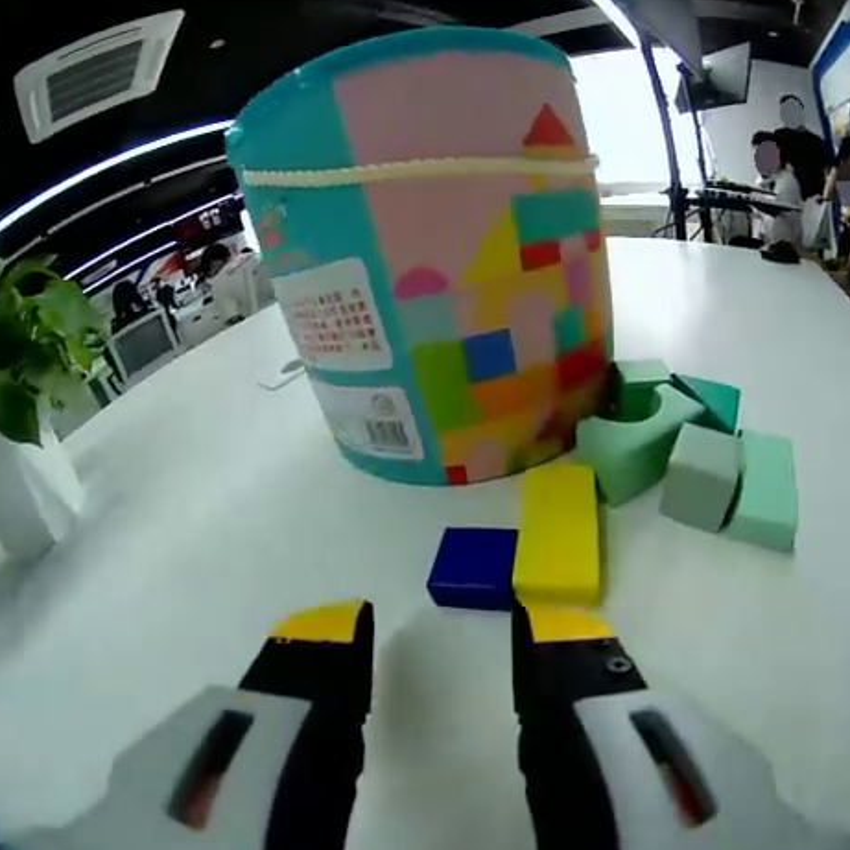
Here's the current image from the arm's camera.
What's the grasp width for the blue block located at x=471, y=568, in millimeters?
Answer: Around 28 mm across.
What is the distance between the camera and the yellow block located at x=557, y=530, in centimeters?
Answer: 13.6 cm, roughly.
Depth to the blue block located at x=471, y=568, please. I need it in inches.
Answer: Approximately 5.2 in.
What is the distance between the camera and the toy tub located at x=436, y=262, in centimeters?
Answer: It's roughly 13.1 cm from the lens.
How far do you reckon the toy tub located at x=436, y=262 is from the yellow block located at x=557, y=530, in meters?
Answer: My estimate is 0.108 m.
